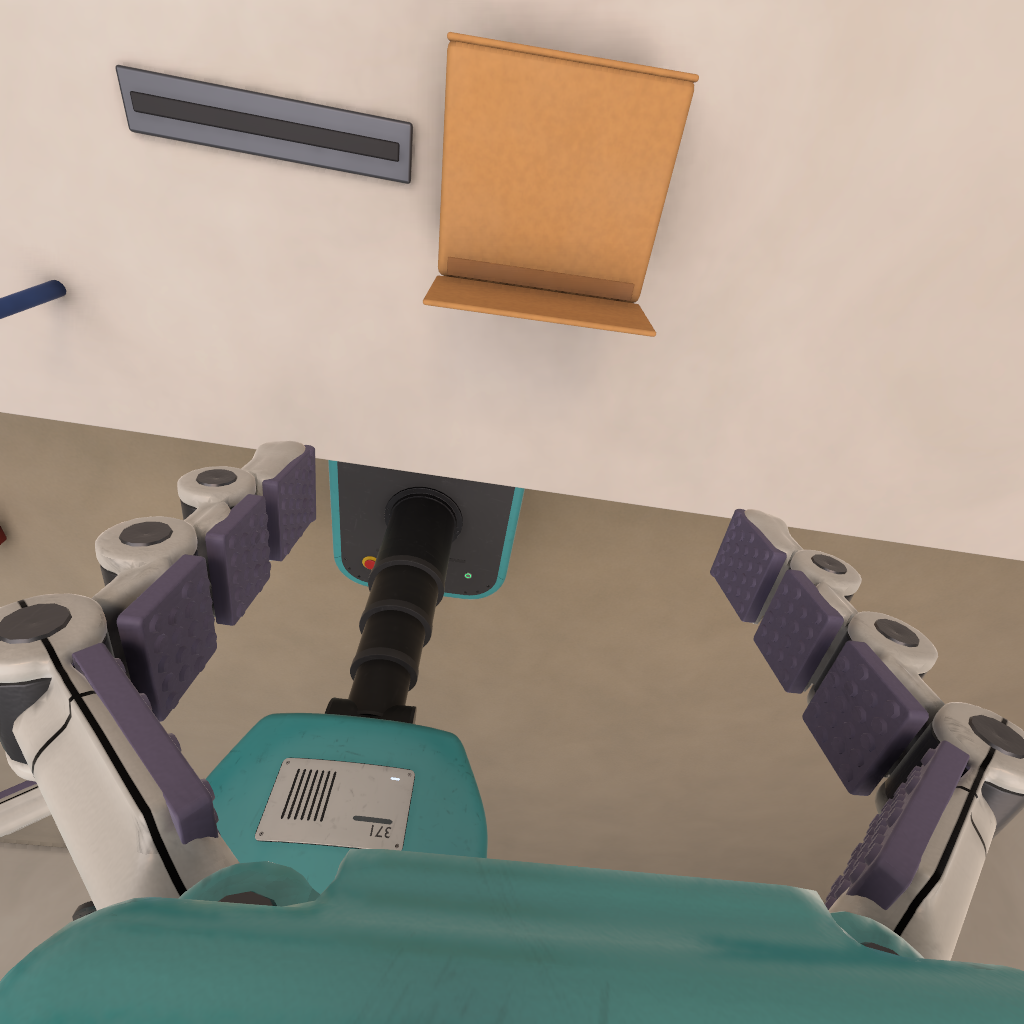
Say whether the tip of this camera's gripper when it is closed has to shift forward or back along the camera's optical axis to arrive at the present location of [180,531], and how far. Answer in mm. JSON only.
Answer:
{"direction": "back", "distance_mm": 54}

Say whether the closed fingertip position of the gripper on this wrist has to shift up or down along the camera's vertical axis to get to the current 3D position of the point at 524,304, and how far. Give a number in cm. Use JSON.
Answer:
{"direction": "up", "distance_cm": 14.6}

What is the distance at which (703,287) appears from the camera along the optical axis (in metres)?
0.519

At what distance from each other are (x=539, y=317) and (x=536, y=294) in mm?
53

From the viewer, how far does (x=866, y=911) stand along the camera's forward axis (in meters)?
0.063

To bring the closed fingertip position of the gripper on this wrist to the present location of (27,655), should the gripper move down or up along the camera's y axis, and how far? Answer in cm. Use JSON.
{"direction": "down", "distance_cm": 1.8}

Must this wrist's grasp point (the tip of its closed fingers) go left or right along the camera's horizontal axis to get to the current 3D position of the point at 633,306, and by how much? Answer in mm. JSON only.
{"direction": "right", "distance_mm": 90}

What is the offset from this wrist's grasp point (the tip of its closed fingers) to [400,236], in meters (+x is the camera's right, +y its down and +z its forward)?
(-0.109, -0.260, 0.348)

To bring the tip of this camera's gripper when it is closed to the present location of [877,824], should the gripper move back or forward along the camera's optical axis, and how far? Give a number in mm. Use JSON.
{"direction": "back", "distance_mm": 70}

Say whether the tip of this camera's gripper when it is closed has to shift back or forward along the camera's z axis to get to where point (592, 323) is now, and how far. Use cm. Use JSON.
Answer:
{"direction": "forward", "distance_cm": 20.6}

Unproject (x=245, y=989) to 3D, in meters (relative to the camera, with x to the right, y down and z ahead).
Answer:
(-0.016, 0.029, 0.032)

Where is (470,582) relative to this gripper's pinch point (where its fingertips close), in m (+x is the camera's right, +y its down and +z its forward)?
(-0.119, 0.196, 1.310)

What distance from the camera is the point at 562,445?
62.8 cm

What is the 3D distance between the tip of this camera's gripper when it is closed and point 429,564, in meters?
0.977

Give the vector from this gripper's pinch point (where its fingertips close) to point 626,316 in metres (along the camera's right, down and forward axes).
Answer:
(0.079, -0.141, 0.230)

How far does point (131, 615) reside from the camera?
0.077 metres

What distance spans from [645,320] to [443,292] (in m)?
0.145

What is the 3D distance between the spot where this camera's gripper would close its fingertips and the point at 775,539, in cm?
6.6

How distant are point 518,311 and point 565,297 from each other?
6.4 centimetres

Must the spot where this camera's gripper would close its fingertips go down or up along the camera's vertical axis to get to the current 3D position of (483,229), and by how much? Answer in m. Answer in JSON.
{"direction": "up", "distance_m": 0.207}
